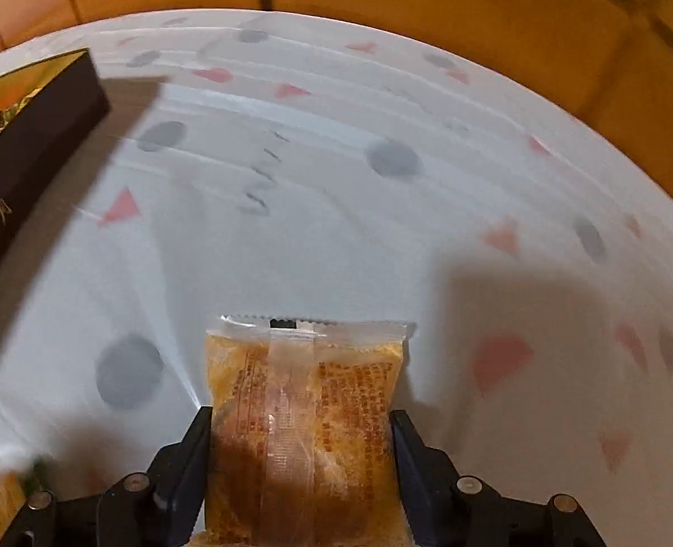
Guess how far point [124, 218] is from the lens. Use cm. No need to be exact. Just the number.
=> 15
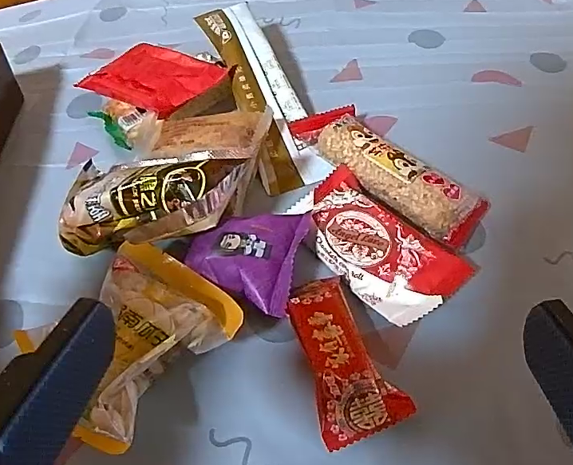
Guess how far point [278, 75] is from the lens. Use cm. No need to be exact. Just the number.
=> 31
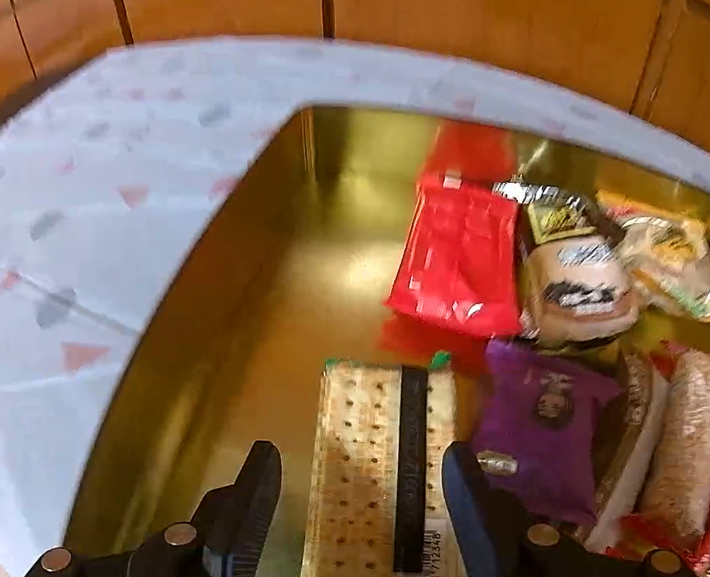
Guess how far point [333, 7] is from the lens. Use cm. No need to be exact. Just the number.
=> 46
